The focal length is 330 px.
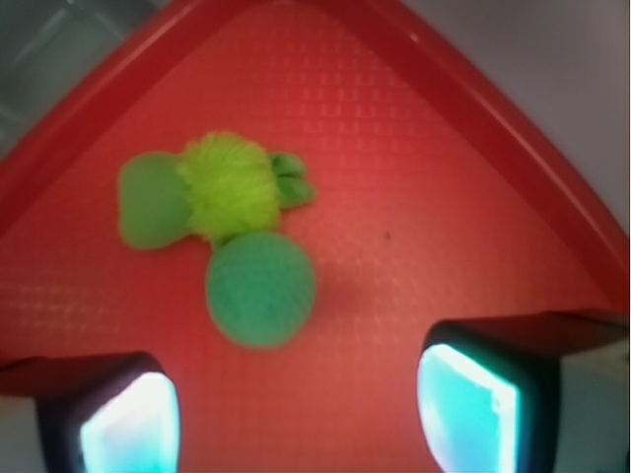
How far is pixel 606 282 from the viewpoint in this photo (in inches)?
5.45

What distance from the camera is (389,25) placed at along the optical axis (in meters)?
0.14

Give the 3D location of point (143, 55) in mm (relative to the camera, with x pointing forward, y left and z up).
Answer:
(140, 70, 83)

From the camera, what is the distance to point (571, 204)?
134 millimetres

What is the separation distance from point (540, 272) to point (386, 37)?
0.418 feet

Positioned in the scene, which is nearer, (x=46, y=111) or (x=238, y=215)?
(x=238, y=215)

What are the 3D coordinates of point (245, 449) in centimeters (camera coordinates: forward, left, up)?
(13.5, 2.4, -9.0)

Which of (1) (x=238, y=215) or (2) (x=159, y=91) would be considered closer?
(1) (x=238, y=215)

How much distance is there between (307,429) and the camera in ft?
0.45

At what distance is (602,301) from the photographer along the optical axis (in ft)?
0.46

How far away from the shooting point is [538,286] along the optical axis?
0.14 metres

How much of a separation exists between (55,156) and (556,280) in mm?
236

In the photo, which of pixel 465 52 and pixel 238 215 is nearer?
pixel 238 215

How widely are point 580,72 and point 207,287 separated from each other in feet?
0.63

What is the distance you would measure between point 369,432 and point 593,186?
0.480 ft

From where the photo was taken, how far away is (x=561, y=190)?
0.13 metres

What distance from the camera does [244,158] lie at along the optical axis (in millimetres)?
115

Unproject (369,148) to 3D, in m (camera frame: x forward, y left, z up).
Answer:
(0.146, -0.031, 0.042)

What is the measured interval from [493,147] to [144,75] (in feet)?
0.53

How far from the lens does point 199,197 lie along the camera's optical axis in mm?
112

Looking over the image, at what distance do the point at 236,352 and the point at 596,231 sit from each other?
0.17 metres
